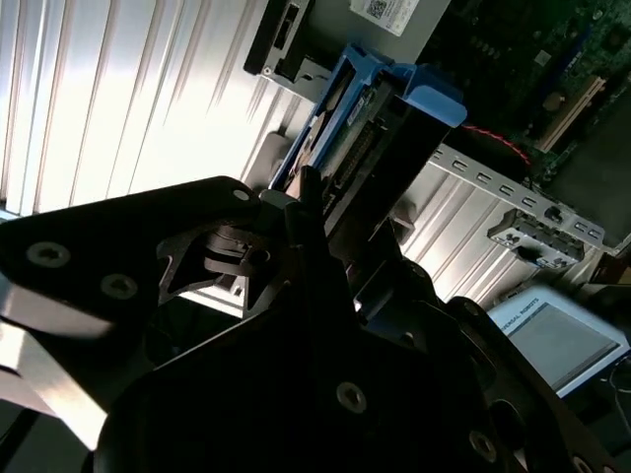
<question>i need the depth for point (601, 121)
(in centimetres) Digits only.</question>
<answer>41.8</answer>
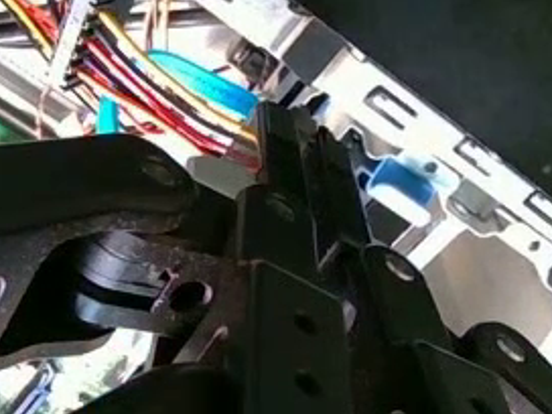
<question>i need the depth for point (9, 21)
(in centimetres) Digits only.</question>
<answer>29.3</answer>
